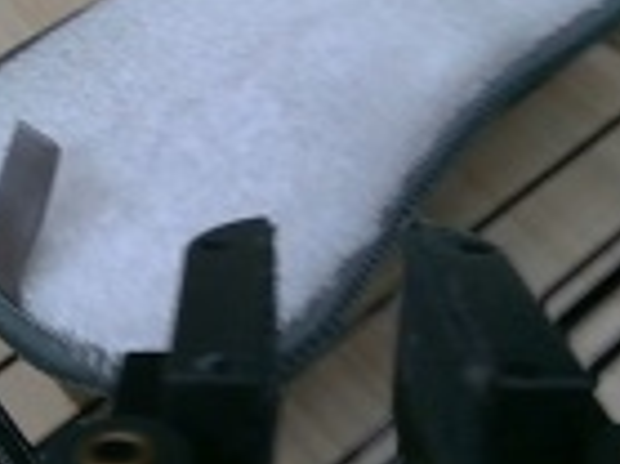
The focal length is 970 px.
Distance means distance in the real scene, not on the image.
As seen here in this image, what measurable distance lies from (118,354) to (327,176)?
48 mm

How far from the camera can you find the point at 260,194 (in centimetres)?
17.0

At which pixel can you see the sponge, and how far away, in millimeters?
[301, 73], 184 millimeters

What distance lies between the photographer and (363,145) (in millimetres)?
177

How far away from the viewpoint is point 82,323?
162mm

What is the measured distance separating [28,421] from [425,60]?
11.1cm

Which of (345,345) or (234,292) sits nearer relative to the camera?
(234,292)

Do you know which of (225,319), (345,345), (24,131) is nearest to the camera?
(225,319)

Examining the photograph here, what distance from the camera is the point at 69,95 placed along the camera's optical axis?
7.29 inches

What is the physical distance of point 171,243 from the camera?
166 millimetres

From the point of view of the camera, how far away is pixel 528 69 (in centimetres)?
19.2

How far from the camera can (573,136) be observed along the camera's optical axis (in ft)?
0.789

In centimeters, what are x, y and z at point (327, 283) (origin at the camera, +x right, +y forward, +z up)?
(0.3, 16.4, -0.9)

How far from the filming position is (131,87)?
18.4cm

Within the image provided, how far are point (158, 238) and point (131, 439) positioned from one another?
0.097m

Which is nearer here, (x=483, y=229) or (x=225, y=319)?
(x=225, y=319)

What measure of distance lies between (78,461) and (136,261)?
98mm

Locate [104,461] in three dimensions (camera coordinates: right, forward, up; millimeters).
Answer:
(-15, 70, -17)
